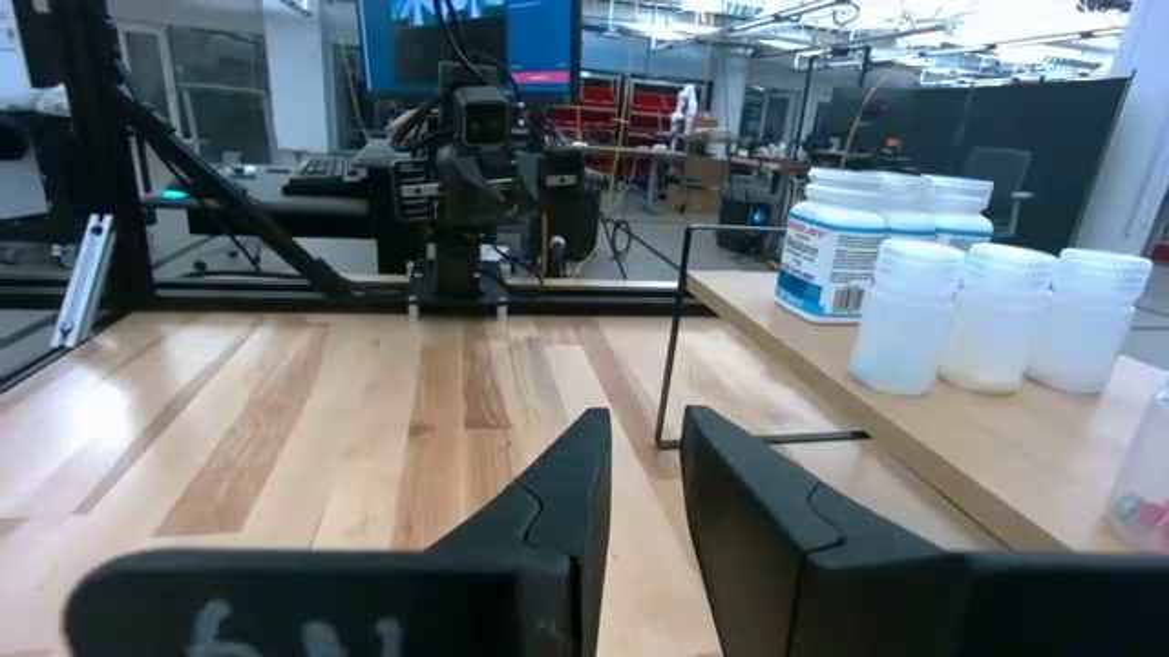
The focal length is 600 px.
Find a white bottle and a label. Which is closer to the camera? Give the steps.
White bottle: pixel (906, 312), depth ≈ 24.2 cm
Label: pixel (830, 254), depth ≈ 31.9 cm
Depths: 24.2 < 31.9
Closer: white bottle
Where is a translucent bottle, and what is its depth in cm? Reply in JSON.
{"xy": [1138, 499], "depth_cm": 17.5}
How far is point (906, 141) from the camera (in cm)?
355.1
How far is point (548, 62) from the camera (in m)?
1.008
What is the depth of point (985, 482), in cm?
19.2
